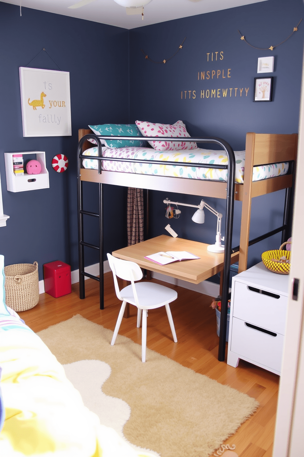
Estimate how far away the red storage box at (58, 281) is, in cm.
346.3
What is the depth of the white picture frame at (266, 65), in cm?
284.6
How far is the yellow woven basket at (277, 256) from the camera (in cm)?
248.6
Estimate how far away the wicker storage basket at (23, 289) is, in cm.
316.6
